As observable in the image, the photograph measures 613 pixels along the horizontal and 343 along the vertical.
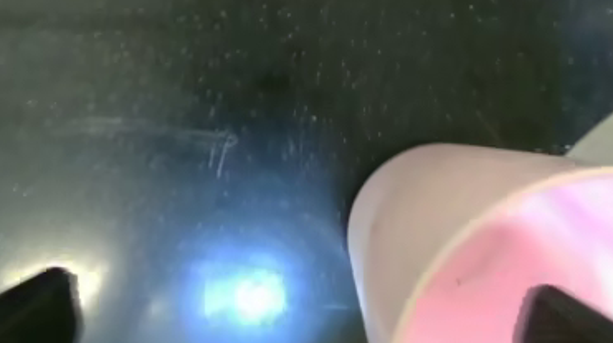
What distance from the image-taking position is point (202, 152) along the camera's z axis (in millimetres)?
158

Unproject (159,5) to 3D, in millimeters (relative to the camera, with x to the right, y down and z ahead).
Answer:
(-42, -47, 147)

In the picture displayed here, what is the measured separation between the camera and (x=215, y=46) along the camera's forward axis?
153 millimetres

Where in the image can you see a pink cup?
(584, 287)

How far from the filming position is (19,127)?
14.6cm

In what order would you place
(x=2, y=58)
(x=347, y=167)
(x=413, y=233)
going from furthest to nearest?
(x=347, y=167), (x=2, y=58), (x=413, y=233)

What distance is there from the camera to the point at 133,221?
0.158 metres

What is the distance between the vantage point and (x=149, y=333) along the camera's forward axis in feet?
0.548

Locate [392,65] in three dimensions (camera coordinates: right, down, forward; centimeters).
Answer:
(2.6, -3.3, 16.5)

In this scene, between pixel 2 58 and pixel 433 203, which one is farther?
pixel 2 58

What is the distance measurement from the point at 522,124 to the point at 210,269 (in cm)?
11.1

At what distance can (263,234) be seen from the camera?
0.550 ft

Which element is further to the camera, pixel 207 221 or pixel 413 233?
pixel 207 221

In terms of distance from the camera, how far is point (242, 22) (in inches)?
6.02

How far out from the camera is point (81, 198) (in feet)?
0.504

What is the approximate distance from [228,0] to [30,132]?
0.223 feet

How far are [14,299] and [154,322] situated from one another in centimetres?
9.7

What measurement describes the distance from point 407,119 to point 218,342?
0.093m
